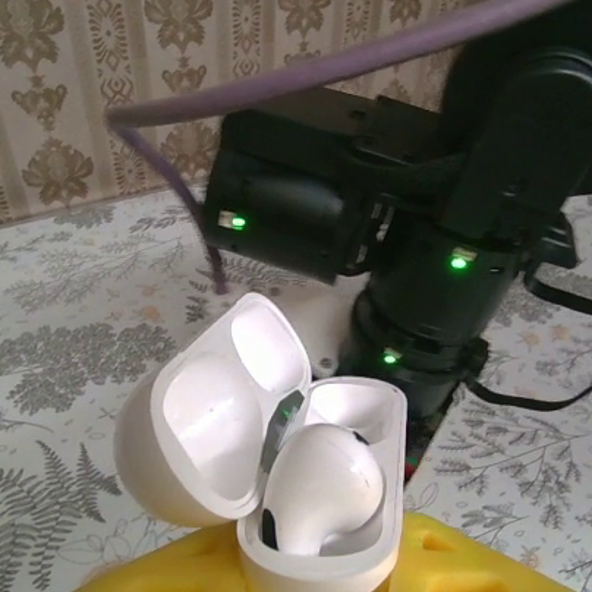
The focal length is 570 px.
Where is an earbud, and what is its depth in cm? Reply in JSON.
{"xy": [327, 484], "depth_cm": 6.9}
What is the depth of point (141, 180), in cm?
62.7
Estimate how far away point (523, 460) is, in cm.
38.4
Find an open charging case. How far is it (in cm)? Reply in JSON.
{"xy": [308, 575], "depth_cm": 6.5}
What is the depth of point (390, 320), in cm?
23.9
